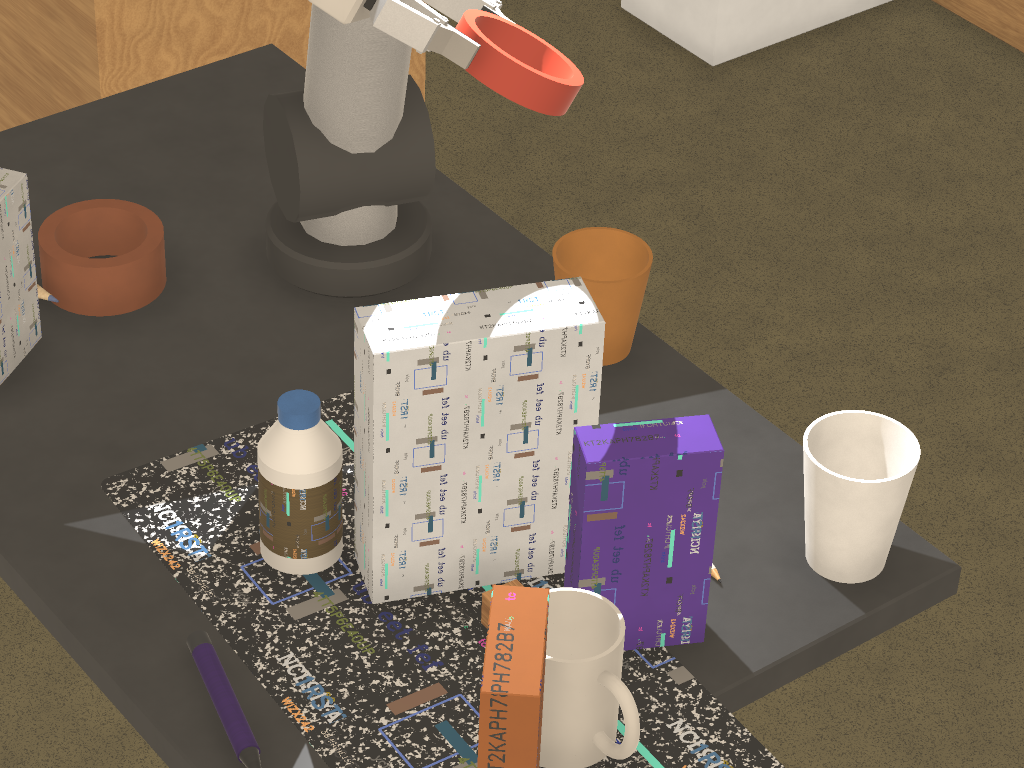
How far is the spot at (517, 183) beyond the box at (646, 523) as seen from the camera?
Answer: Approximately 5.6 feet.
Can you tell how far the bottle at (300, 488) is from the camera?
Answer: Approximately 6.0 feet.
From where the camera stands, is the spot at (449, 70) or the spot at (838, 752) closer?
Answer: The spot at (838, 752), I think.
